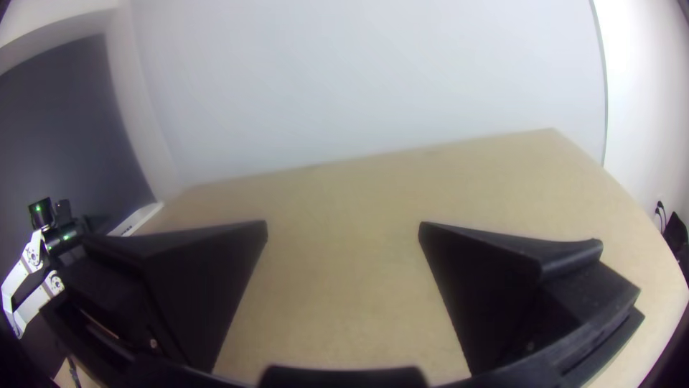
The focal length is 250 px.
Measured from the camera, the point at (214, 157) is 0.945 metres away.
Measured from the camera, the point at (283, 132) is 0.783 metres away.
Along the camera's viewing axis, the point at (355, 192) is 0.451 metres out.
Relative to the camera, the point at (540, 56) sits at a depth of 0.449 metres.
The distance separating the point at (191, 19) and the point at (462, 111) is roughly 1.028 metres.
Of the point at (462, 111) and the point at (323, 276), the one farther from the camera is the point at (462, 111).
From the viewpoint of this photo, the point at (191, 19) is 0.714 metres away.
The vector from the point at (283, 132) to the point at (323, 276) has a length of 0.590 metres.
